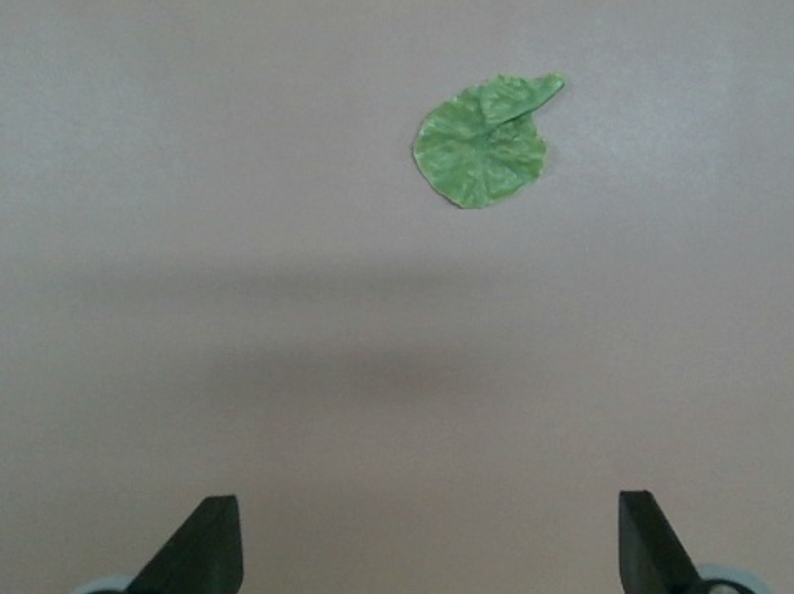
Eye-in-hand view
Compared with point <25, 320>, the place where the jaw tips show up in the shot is lower.
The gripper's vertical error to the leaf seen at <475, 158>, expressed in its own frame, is 11.0 cm up.
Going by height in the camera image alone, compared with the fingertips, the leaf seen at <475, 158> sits higher.
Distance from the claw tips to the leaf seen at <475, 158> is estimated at 44.9 cm.
